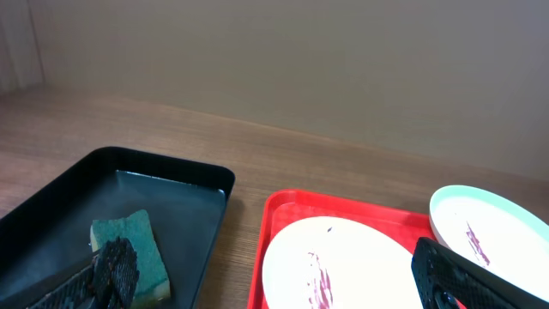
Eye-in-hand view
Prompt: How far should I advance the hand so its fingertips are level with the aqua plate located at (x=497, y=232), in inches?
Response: 9.4

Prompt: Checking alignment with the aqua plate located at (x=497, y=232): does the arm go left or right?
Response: right

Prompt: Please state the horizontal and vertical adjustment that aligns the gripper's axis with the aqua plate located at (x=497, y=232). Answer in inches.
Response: 12.7 right, then 8.0 down

